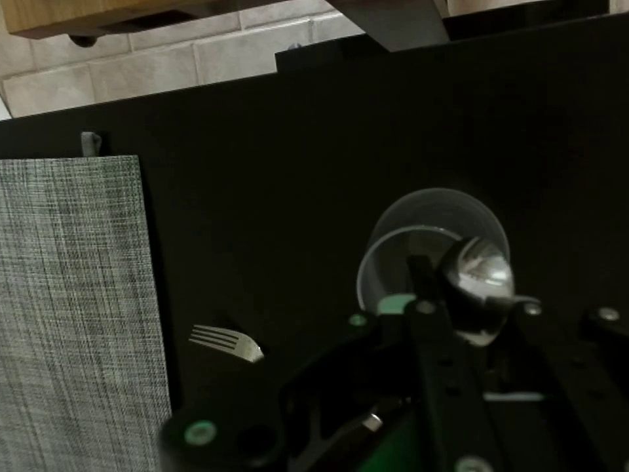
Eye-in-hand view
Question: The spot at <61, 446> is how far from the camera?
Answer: 20.3 inches

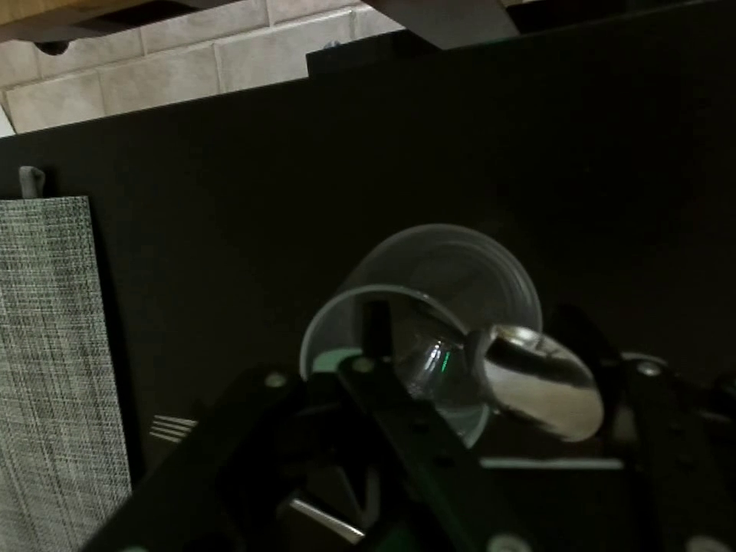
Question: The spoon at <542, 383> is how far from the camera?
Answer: 6.0 inches

